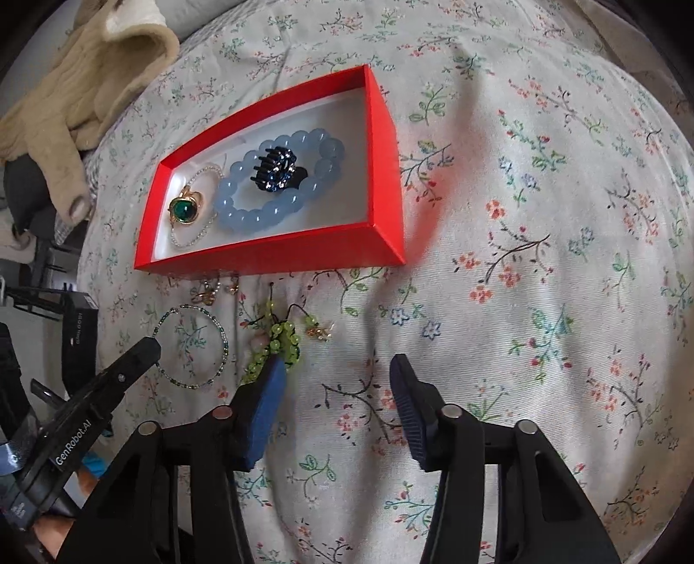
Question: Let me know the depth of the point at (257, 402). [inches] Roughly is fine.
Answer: about 3 inches

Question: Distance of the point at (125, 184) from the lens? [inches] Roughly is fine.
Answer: about 12 inches

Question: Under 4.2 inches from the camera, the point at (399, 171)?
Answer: no

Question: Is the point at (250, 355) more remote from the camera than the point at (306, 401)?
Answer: yes

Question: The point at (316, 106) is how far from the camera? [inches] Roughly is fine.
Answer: about 5 inches

